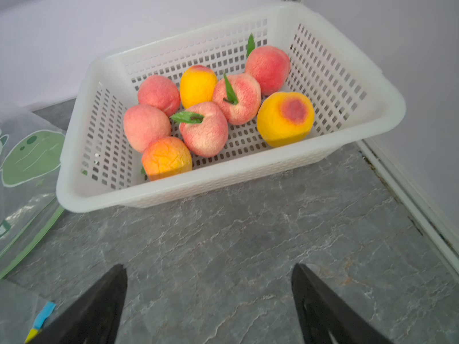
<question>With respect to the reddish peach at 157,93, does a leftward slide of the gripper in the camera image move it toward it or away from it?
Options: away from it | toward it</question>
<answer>toward it</answer>
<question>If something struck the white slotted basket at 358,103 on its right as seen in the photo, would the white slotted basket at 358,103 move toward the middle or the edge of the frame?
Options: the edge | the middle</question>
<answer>the middle</answer>
